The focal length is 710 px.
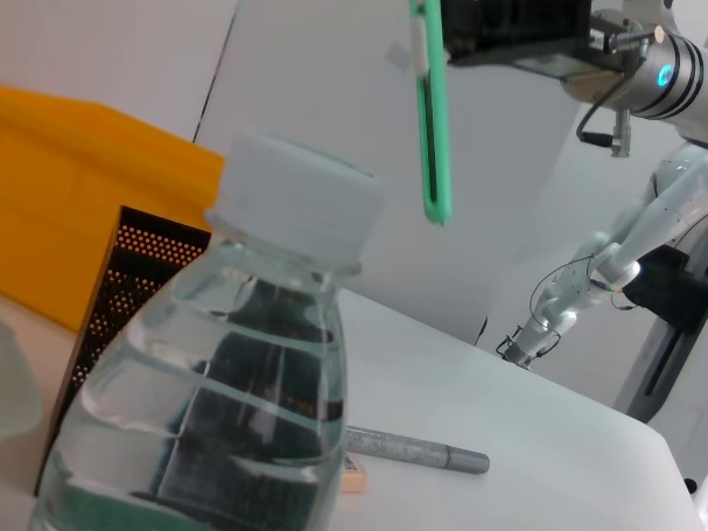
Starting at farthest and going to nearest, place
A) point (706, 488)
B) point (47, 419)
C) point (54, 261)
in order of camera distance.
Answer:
point (706, 488), point (54, 261), point (47, 419)

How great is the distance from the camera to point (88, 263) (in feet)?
1.398

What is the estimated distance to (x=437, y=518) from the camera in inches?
15.27

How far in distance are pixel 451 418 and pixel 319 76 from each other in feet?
1.455

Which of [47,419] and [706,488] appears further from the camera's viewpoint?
[706,488]

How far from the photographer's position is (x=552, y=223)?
2603 mm

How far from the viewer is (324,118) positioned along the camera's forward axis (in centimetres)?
81.5

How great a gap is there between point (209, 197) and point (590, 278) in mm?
1587

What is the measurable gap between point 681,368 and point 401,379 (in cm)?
157.2

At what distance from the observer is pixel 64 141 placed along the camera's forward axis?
0.406 metres

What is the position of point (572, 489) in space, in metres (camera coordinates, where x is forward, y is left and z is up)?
(0.496, -0.151, -0.155)

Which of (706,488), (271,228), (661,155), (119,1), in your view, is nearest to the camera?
(271,228)

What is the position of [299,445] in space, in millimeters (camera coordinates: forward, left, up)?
(132, 10, -33)

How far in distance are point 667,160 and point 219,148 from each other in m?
1.525

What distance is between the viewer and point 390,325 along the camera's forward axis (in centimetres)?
71.6

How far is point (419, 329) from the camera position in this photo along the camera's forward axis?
2.438 ft

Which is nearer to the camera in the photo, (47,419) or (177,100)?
(47,419)

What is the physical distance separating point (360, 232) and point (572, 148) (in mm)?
2564

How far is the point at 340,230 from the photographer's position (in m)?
0.128

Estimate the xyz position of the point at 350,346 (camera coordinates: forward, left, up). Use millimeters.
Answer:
(608, 3, -69)

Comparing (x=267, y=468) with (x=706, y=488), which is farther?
(x=706, y=488)

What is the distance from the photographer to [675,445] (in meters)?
1.908

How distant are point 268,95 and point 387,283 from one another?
25.8 centimetres
